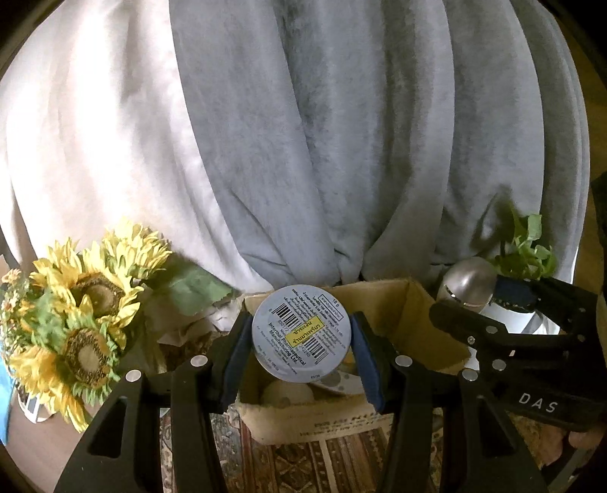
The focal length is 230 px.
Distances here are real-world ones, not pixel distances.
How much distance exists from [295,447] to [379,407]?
259 mm

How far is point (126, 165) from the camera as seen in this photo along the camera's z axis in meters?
0.197

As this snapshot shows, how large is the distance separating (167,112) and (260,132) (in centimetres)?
15.7

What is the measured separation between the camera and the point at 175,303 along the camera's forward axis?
0.238 m

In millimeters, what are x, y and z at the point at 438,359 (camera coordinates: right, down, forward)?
(168, 125, 228)

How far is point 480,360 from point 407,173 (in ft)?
0.710

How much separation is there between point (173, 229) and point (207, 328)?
0.209 meters

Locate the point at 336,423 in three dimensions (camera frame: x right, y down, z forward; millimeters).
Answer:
(36, 165, 187)

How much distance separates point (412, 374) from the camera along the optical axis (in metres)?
0.065

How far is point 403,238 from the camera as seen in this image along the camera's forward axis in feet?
0.921

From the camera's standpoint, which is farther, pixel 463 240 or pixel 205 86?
pixel 463 240

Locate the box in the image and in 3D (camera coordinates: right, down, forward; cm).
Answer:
(326,425), at (2.6, 16.8, 18.8)

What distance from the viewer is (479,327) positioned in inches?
3.56

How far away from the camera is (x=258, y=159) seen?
0.732 feet

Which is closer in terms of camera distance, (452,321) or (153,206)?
(452,321)

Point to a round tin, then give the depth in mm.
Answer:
(301, 333), 105 mm

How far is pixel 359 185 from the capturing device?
0.272 metres

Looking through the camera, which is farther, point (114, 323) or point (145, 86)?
point (145, 86)

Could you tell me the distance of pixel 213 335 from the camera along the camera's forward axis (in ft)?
1.268
